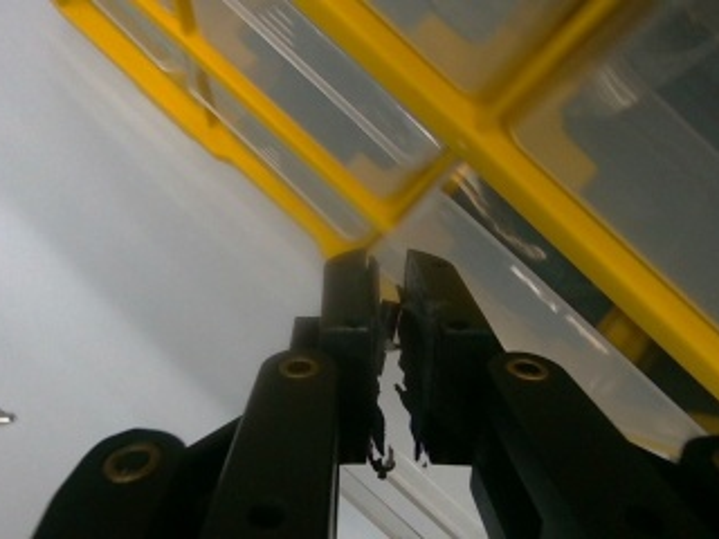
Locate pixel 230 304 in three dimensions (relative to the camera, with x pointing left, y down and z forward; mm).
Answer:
(85, 23, 316)

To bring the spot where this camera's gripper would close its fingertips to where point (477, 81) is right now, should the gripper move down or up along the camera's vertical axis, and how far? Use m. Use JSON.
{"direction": "up", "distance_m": 0.053}

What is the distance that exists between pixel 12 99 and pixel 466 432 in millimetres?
361

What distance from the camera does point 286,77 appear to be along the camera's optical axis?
179mm

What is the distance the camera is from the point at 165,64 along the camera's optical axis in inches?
8.97

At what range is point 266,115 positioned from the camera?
0.212 meters

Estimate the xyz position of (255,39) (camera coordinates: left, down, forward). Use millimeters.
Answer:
(38, -83, 174)

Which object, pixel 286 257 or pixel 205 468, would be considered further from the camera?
pixel 286 257

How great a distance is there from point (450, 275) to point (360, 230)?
13.2cm

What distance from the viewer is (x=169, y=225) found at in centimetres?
31.5

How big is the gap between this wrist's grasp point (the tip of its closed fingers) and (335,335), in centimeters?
3.2

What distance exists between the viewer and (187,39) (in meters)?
0.210

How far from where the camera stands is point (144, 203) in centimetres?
31.4

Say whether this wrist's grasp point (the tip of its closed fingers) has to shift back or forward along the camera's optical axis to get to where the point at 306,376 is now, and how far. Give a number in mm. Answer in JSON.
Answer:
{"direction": "back", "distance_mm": 40}

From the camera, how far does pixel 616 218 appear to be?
122 mm

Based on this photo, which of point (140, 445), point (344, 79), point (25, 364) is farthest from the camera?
point (25, 364)

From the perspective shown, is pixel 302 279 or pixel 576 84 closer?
pixel 576 84

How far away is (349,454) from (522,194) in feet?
0.258

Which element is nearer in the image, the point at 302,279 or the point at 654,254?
the point at 654,254

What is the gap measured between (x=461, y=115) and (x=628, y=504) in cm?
9.5

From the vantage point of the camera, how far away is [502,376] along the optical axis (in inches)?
2.85

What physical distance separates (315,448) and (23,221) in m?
0.325

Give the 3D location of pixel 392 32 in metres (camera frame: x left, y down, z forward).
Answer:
(-0.008, -0.059, 0.121)

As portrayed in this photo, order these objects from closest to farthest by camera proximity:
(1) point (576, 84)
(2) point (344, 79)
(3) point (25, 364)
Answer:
1. (1) point (576, 84)
2. (2) point (344, 79)
3. (3) point (25, 364)

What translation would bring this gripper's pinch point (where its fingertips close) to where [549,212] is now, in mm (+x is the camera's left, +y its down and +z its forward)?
(-44, -23, 11)

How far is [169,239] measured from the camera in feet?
1.032

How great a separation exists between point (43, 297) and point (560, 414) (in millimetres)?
325
